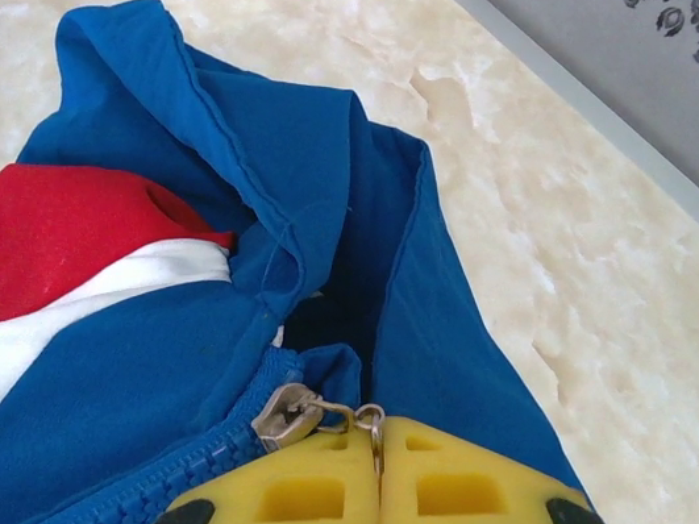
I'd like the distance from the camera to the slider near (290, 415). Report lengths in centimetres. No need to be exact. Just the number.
9
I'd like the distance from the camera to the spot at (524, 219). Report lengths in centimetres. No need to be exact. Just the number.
26
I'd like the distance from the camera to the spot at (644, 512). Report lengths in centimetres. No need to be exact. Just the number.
21
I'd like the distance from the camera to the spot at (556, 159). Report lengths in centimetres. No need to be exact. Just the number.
27
